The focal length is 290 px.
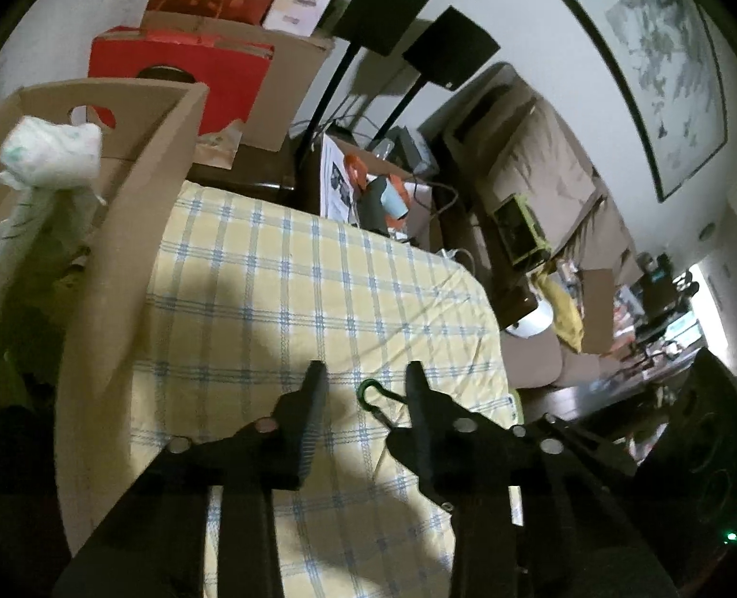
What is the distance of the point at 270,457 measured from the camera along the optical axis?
0.203 ft

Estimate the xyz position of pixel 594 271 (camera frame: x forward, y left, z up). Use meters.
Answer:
(0.938, -0.919, 0.106)

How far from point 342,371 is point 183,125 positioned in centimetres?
21.3

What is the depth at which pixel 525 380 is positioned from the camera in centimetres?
78.7

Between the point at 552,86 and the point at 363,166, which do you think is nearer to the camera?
the point at 363,166

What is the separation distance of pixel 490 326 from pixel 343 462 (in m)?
0.26

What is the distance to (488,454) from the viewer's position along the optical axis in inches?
2.61

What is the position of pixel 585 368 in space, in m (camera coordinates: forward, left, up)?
(1.043, -0.985, -0.320)

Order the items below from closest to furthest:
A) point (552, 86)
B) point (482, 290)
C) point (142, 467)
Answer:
point (142, 467) → point (482, 290) → point (552, 86)

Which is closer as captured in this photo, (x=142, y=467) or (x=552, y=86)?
(x=142, y=467)

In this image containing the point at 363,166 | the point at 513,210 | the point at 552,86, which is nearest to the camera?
the point at 513,210

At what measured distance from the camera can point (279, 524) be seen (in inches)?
5.61

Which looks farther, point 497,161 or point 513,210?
point 497,161

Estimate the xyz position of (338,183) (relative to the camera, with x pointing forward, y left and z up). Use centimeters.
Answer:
(56.6, 6.1, 23.6)

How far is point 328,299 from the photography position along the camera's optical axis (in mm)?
250

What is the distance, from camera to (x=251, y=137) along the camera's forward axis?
0.51 meters

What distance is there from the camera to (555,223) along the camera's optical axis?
89.1 cm

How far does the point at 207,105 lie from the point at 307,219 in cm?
31.4

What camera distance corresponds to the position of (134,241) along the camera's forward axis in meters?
0.11

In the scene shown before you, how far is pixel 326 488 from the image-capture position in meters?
0.17

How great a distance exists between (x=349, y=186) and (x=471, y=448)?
643 millimetres

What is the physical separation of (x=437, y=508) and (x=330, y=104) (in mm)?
1051

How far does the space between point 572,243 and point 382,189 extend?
104.5cm
